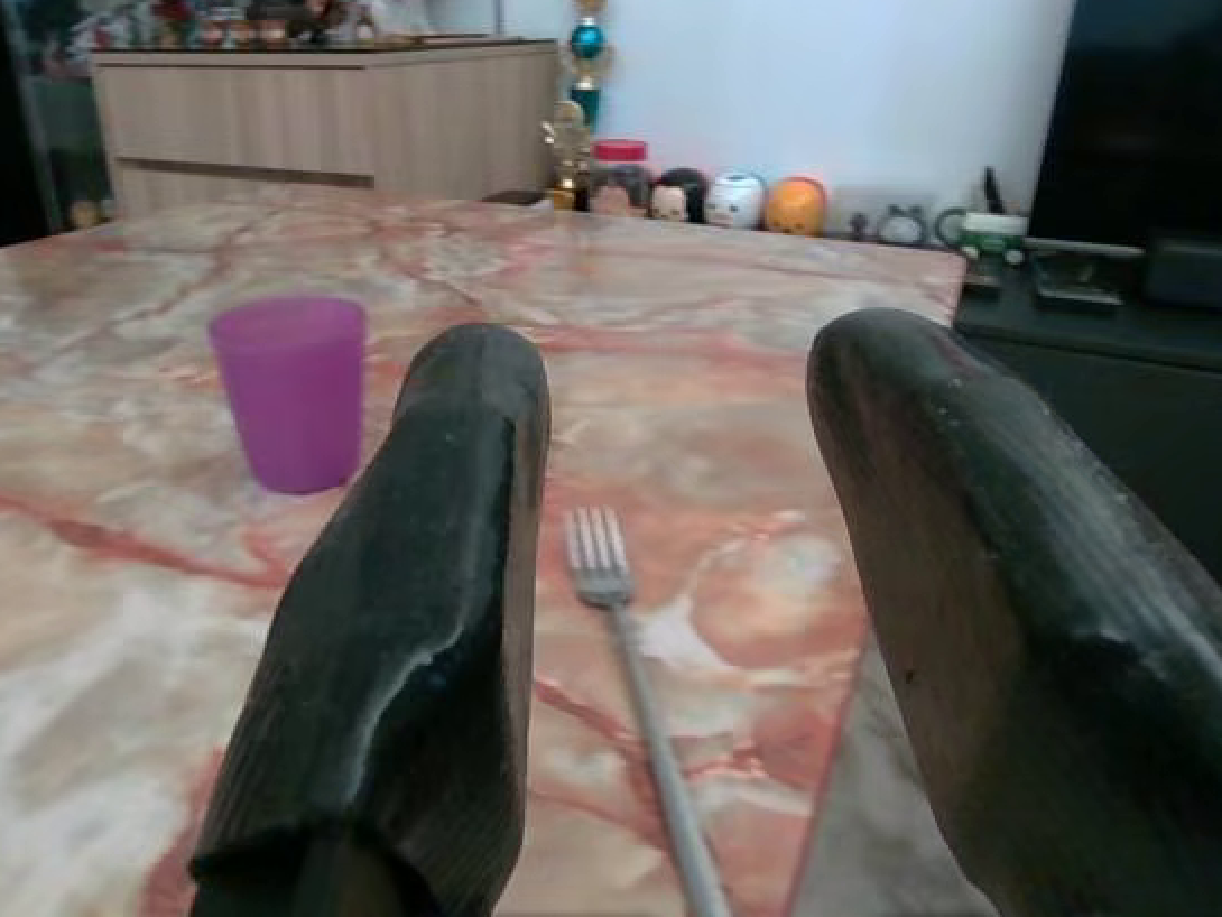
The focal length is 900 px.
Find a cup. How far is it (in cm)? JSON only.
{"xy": [288, 350], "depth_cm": 40.2}
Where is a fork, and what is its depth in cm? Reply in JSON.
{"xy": [590, 530], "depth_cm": 40.5}
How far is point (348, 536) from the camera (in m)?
0.065
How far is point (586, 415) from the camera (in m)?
0.530
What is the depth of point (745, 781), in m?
0.281
